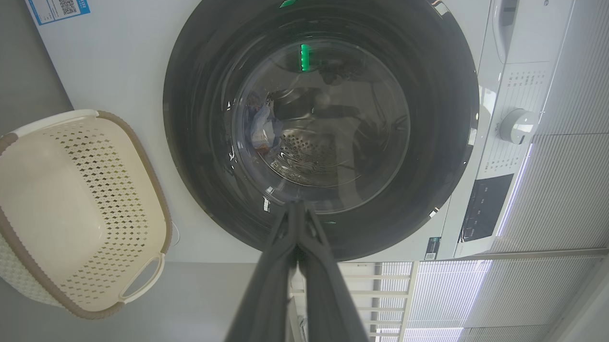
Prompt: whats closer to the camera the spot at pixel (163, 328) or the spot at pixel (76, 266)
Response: the spot at pixel (76, 266)

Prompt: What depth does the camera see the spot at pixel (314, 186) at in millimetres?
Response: 455 mm

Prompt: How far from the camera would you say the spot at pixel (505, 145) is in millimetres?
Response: 398 mm

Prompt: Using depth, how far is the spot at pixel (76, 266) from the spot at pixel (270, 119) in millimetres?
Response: 459 mm

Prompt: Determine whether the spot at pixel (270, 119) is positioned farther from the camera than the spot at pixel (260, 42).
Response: yes

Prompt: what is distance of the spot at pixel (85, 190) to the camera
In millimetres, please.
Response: 452 mm

